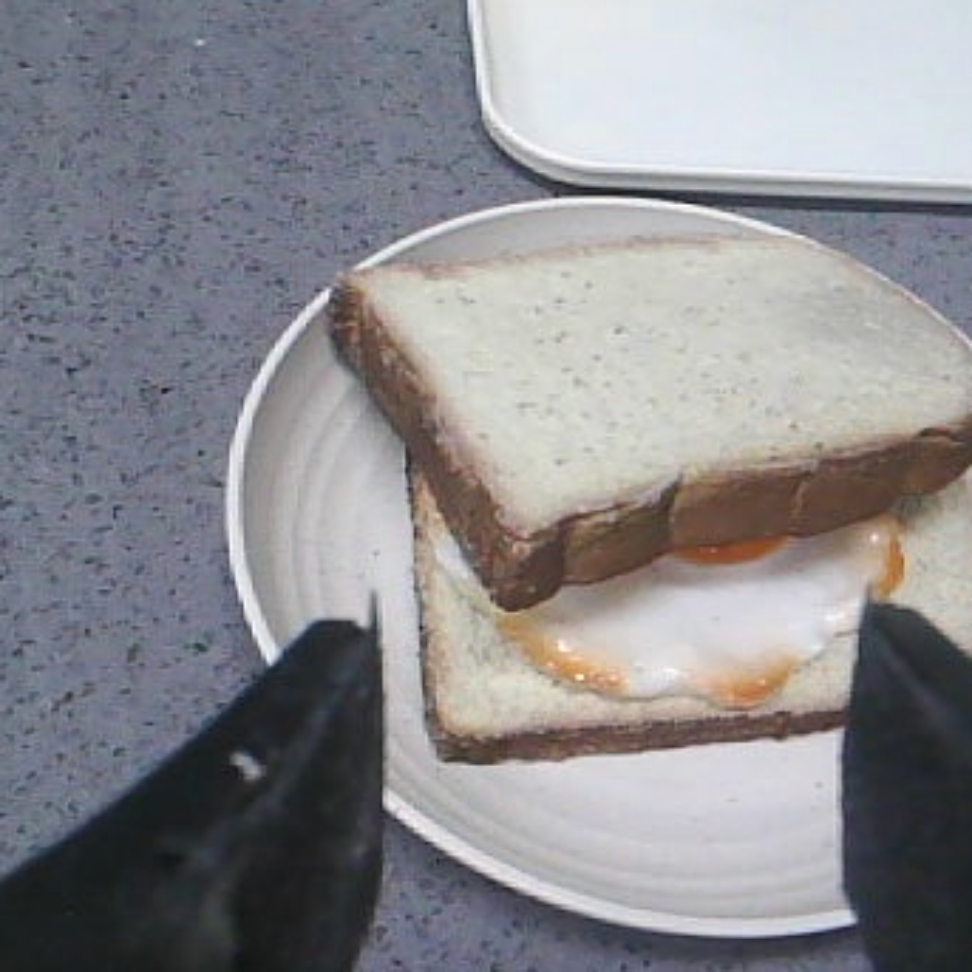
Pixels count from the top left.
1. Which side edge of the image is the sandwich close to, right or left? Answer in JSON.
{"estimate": "right"}
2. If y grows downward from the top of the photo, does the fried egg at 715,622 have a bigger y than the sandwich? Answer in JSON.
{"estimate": "yes"}
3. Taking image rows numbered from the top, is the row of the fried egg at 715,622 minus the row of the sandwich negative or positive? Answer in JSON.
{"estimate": "positive"}
